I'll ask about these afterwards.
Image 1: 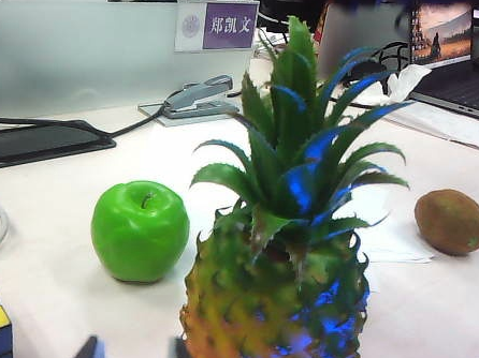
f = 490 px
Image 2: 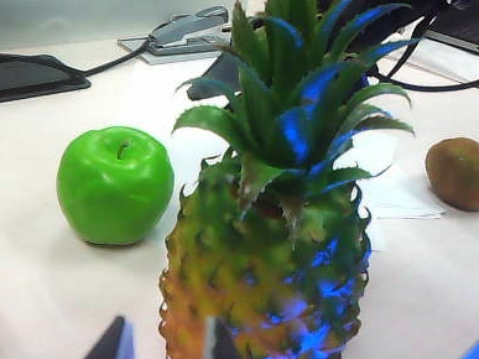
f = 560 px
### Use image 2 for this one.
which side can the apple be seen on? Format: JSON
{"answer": "left"}

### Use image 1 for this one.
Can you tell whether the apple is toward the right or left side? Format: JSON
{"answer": "left"}

